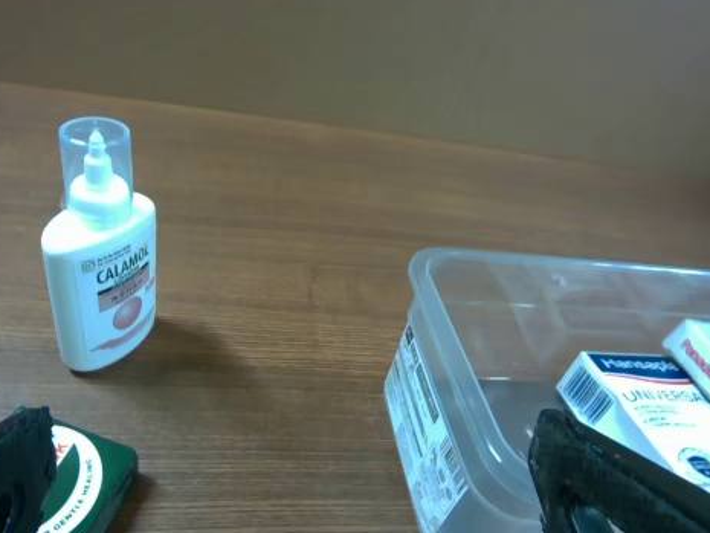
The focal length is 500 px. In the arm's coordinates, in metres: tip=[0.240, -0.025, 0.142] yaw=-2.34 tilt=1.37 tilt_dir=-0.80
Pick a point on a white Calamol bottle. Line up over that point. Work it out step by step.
White Calamol bottle: at (100, 235)
Where the gripper would land: below the image
Gap right in the image ~ -0.081 m
Gap up in the image ~ 0.132 m
Image right, in the arm's axes = (cos(yaw), sin(yaw)) = (cos(-2.34), sin(-2.34)) = (-0.696, -0.718)
Image up, in the arm's axes = (-sin(yaw), cos(yaw)) = (0.718, -0.696)
Move = gap right * image right + gap up * image up = -0.081 * (-0.696, -0.718) + 0.132 * (0.718, -0.696) = (0.151, -0.034) m
Target = tip + move = (0.240, -0.025) + (0.151, -0.034) = (0.391, -0.059) m
Distance to move = sqrt(0.151**2 + (-0.034)**2) = 0.155 m
Lined up before the move (within 0.02 m)? 0.155 >= 0.02, so no
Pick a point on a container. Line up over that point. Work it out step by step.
Container: at (510, 310)
Where the gripper would land: below the image
Gap right in the image ~ 0.143 m
Gap up in the image ~ 0.154 m
Image right, in the arm's axes = (cos(yaw), sin(yaw)) = (cos(-2.34), sin(-2.34)) = (-0.696, -0.718)
Image up, in the arm's axes = (-sin(yaw), cos(yaw)) = (0.718, -0.696)
Move = gap right * image right + gap up * image up = 0.143 * (-0.696, -0.718) + 0.154 * (0.718, -0.696) = (0.011, -0.210) m
Target = tip + move = (0.240, -0.025) + (0.011, -0.210) = (0.251, -0.235) m
Distance to move = sqrt(0.011**2 + (-0.210)**2) = 0.210 m
Lined up before the move (within 0.02 m)? 0.210 >= 0.02, so no
